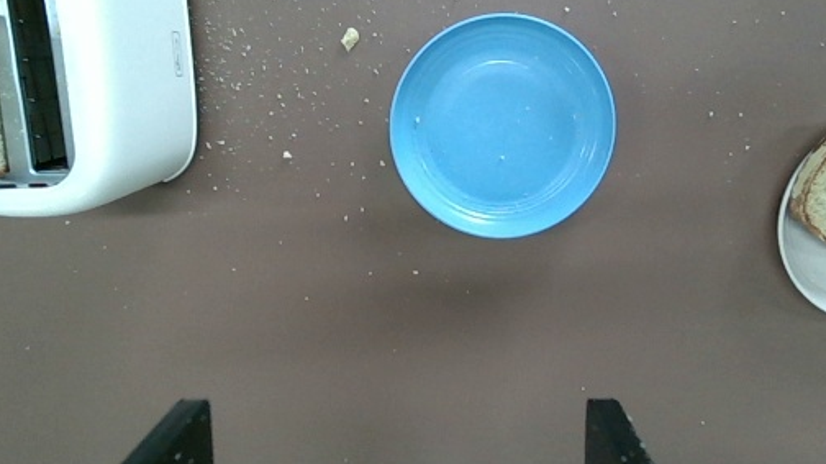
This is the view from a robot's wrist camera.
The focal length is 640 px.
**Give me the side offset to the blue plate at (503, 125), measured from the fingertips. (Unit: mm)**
right 66

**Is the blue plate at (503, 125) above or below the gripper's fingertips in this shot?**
above

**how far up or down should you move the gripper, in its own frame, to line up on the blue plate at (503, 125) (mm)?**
up 68

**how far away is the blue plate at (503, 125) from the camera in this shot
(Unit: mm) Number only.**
574

